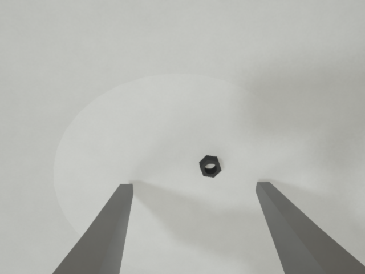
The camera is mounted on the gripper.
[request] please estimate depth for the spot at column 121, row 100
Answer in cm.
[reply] About 10.3 centimeters
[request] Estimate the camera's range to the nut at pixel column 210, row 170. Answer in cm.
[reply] About 11.8 centimeters
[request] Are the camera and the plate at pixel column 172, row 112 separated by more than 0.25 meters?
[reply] No
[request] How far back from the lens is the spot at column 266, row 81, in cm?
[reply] About 9.8 centimeters
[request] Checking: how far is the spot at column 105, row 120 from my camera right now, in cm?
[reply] About 10.7 centimeters
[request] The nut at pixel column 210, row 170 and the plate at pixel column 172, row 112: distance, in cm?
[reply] About 3.7 centimeters
